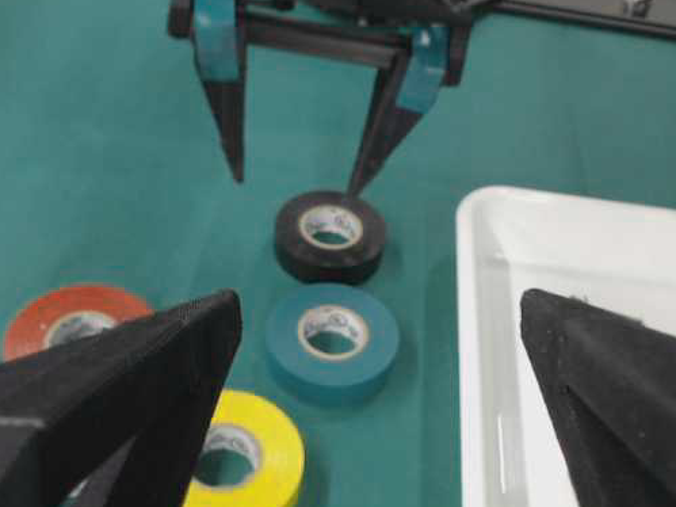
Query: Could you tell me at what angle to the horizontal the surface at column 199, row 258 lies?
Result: about 0 degrees
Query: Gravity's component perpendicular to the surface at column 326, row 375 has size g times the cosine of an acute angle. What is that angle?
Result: about 2 degrees
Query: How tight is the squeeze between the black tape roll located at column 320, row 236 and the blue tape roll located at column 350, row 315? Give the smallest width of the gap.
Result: about 0.9 cm
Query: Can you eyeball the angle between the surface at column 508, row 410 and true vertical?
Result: about 85 degrees
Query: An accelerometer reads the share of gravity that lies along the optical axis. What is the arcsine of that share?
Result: about 44 degrees
